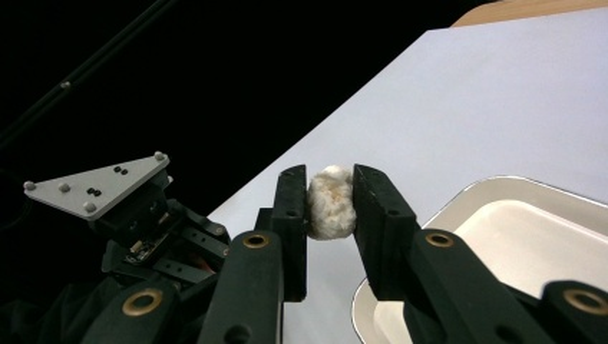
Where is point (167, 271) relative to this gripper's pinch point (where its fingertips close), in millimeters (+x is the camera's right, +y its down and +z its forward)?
(-101, 61, 97)

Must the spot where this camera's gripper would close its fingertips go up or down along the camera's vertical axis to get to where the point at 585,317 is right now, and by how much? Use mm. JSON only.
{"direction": "down", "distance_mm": 17}

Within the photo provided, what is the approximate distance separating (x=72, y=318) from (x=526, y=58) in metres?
0.552

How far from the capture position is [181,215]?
0.240 m

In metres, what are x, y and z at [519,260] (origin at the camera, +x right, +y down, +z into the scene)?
(0.129, 0.053, 0.185)

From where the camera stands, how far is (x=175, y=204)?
247 mm

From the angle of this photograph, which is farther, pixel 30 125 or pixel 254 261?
pixel 30 125

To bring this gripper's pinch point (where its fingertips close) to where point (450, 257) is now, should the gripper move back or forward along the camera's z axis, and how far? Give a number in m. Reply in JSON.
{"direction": "back", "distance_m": 0.049}

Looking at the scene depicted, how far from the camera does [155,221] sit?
0.747ft

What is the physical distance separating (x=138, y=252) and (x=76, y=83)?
1.029 metres

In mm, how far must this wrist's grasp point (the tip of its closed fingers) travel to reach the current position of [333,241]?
197

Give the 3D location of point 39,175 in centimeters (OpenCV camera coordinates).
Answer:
(-88.5, 1.3, 103.7)

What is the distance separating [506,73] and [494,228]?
20.2 cm

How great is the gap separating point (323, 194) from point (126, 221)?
16.1 cm

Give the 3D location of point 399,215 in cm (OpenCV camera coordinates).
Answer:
(2.3, 1.0, 7.4)

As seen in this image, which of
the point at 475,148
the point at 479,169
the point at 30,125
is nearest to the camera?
the point at 479,169

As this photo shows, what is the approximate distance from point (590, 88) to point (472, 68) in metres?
0.141

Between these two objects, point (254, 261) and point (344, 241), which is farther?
point (344, 241)

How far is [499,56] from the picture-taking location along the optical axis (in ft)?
1.165

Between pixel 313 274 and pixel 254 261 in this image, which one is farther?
pixel 313 274

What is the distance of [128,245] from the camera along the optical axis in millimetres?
212

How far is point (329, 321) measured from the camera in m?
0.236

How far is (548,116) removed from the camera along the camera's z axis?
0.251m

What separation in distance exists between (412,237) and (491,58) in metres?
0.378

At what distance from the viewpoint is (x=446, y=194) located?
0.846 ft

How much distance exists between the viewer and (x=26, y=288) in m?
1.153

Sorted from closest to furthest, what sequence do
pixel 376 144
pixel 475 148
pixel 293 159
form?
pixel 475 148 < pixel 376 144 < pixel 293 159
